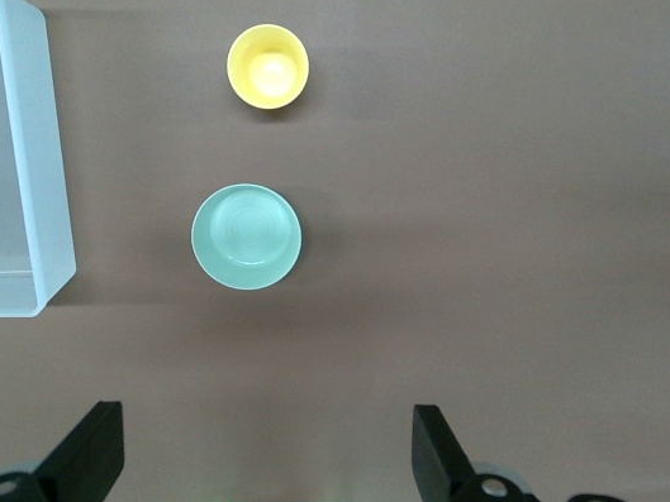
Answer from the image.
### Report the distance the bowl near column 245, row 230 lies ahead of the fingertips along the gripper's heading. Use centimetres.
42.7

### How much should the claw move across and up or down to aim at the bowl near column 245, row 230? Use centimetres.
left 5.8, then up 2.0

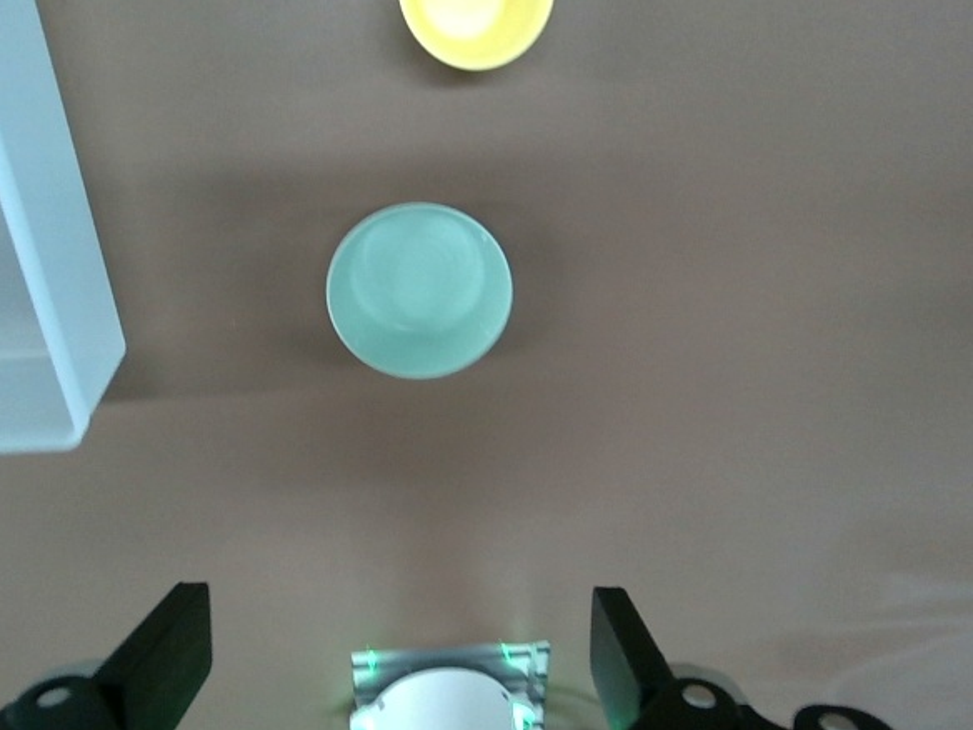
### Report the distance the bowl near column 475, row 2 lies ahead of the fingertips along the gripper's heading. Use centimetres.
24.0

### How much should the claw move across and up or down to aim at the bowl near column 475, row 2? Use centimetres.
right 2.8, then up 25.0

